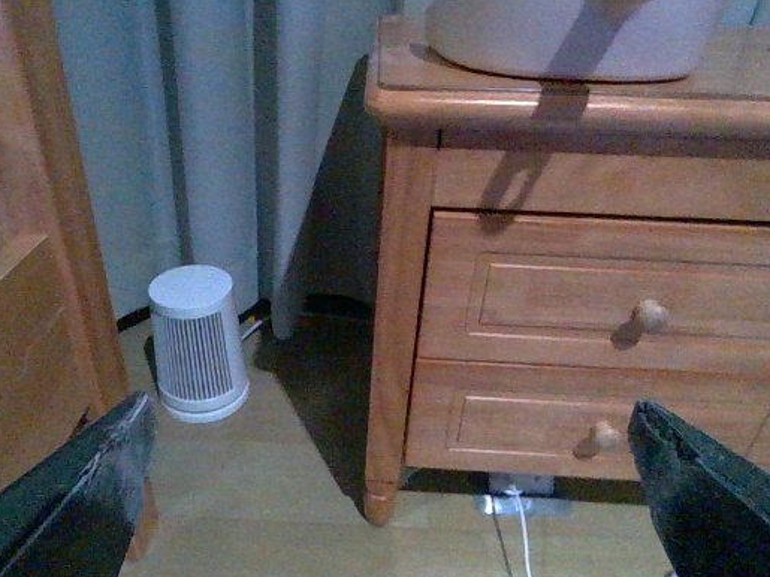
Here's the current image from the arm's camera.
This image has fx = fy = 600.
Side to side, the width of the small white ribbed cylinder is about 119 mm.
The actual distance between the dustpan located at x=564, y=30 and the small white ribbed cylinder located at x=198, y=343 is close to 562 mm.
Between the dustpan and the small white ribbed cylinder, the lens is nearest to the dustpan.
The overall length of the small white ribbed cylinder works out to 220 mm.
